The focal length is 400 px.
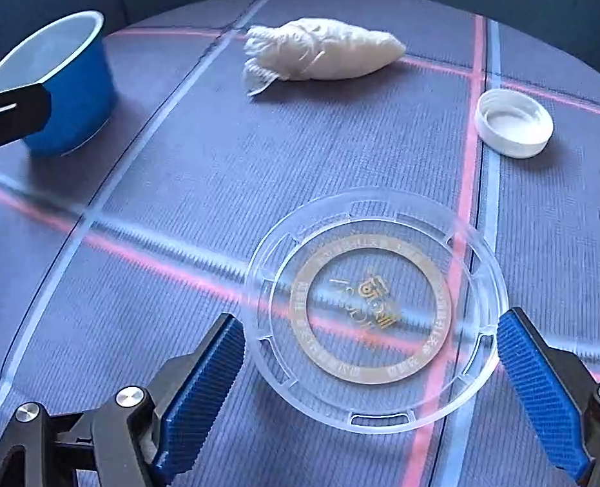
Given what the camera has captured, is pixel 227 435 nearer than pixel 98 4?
Yes

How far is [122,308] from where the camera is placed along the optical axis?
148 mm

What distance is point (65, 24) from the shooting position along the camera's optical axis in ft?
0.644

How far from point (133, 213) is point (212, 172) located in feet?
0.138

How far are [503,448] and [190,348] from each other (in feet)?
0.370

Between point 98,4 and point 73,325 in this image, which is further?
point 98,4

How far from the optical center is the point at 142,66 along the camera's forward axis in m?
0.237

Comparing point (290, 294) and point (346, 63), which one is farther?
point (346, 63)

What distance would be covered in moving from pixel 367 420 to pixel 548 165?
144 mm

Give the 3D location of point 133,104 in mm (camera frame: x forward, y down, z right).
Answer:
(215, -80, -104)

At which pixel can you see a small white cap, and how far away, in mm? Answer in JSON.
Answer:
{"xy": [513, 124], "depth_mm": 169}

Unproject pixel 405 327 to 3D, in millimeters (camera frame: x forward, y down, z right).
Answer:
(133, 30, 36)

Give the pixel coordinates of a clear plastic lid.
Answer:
(370, 310)

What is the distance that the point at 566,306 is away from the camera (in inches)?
4.96

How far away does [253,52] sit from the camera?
7.80 inches

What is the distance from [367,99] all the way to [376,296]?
10.9cm

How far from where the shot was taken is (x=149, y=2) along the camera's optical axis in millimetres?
349

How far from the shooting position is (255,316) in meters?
0.141

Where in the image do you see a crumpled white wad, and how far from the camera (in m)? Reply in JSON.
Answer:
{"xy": [321, 52], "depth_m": 0.187}

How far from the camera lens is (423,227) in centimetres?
15.2

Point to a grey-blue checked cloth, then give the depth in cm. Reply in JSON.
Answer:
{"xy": [305, 158], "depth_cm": 17.7}
